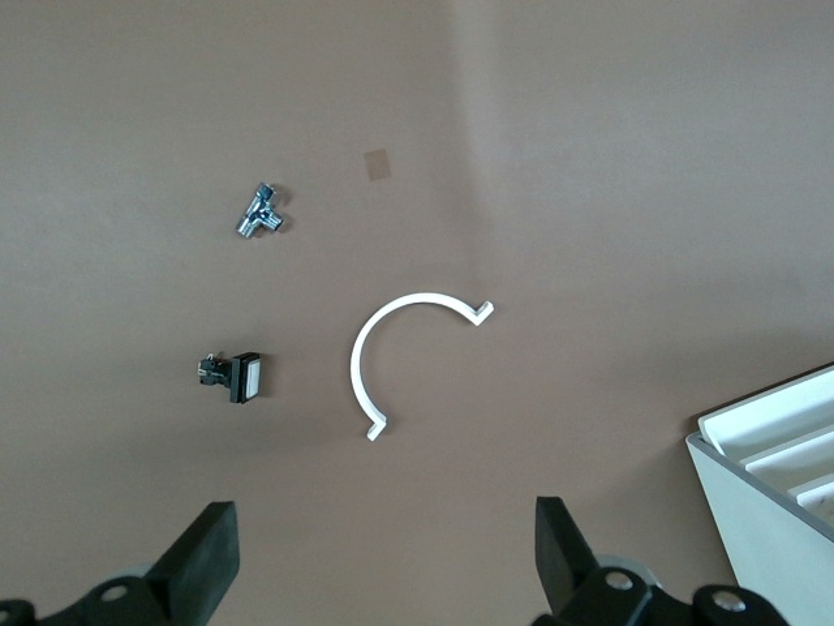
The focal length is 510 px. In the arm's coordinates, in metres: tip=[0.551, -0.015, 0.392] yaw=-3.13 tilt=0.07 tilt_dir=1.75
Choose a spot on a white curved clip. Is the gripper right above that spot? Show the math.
White curved clip: at (418, 299)
Going straight down, the gripper lands at: (407, 317)
Gap right in the image ≈ 0.012 m
Gap up in the image ≈ 0.021 m
Image right, in the arm's axes = (cos(yaw), sin(yaw)) = (cos(-3.13), sin(-3.13)) = (-1.000, -0.012)
Image up, in the arm's axes = (-sin(yaw), cos(yaw)) = (0.012, -1.000)
Move = gap right * image right + gap up * image up = 0.012 * (-1.000, -0.012) + 0.021 * (0.012, -1.000) = (-0.012, -0.021) m
Goal = tip + move = (0.551, -0.015) + (-0.012, -0.021) = (0.539, -0.036) m
Length of the move = sqrt((-0.012)^2 + (-0.021)^2) = 0.024 m
Lined up (within 0.02 m)? 0.024 >= 0.02, so no
